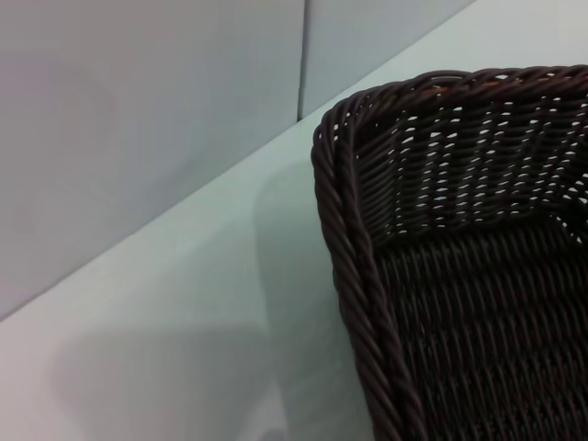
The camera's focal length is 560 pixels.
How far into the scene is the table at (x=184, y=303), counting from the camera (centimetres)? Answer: 36.3cm
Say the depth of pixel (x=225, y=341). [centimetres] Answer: 35.3cm
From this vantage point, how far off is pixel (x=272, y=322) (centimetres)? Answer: 36.0cm
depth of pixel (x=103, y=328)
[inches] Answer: 13.9in
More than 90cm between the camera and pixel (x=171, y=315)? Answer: no
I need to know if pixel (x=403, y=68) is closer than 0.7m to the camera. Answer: yes
